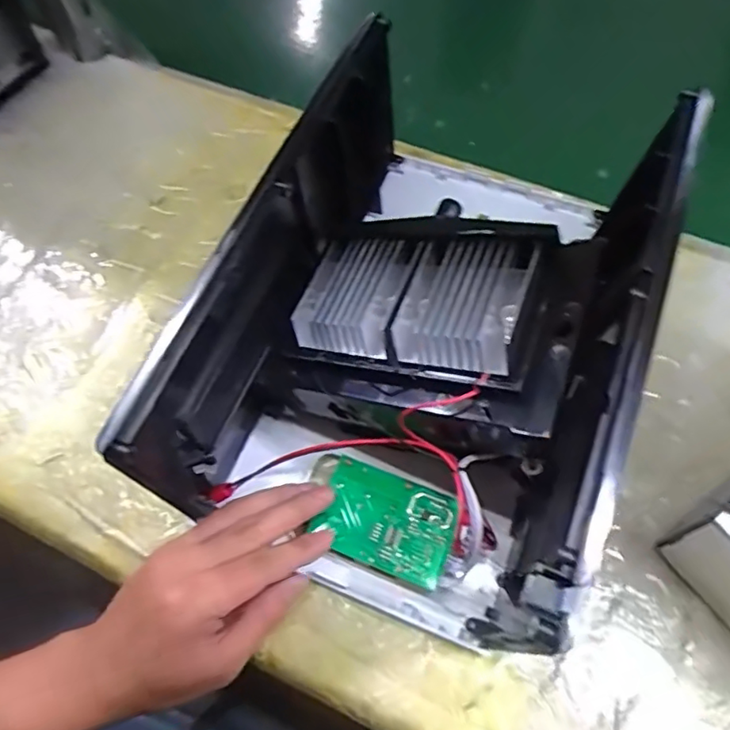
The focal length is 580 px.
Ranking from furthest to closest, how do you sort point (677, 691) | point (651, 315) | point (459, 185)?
point (459, 185) > point (677, 691) > point (651, 315)

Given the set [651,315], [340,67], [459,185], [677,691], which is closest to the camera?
[651,315]

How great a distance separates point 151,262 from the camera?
46.8 cm

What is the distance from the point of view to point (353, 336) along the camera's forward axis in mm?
340

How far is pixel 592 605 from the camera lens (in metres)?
0.347

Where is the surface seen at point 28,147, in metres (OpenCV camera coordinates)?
(-0.311, -0.201, 0.541)

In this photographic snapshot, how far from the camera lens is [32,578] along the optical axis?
853 millimetres

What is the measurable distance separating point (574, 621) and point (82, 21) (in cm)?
64.8

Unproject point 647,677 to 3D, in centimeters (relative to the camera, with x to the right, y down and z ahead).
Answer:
(16.2, 17.9, 33.2)

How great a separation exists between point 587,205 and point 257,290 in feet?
0.930

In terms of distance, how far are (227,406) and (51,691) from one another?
17.4cm

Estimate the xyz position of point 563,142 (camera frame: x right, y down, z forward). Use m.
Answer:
(0.397, -0.444, 1.153)

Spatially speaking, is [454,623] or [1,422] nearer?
[454,623]

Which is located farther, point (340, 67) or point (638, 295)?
point (340, 67)

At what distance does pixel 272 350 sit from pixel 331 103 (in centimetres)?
15.8

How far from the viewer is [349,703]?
1.086ft

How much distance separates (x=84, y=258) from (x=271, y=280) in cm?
20.4

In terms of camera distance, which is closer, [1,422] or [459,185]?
[1,422]

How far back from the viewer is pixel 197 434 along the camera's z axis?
1.121ft

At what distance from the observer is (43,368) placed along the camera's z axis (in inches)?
16.92

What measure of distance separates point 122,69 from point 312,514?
472 mm

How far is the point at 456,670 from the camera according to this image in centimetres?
33.8

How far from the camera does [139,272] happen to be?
466 millimetres
